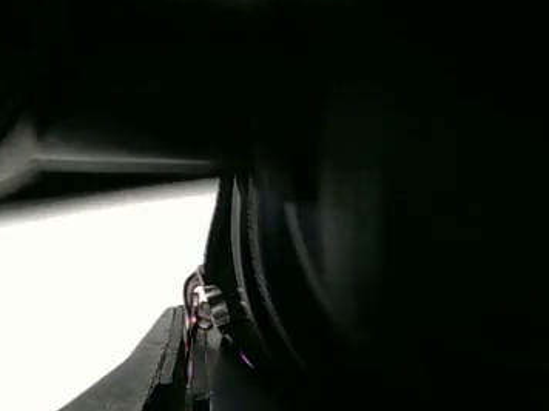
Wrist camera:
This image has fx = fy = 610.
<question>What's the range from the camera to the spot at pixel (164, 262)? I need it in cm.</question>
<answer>33.7 cm.</answer>
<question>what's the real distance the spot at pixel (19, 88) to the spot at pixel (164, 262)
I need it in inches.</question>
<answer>10.8 in.</answer>
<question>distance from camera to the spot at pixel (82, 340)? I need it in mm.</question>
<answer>321 mm.</answer>
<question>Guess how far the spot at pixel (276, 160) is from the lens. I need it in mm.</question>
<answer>74 mm.</answer>
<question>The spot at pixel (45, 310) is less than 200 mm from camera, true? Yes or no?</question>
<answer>No.</answer>
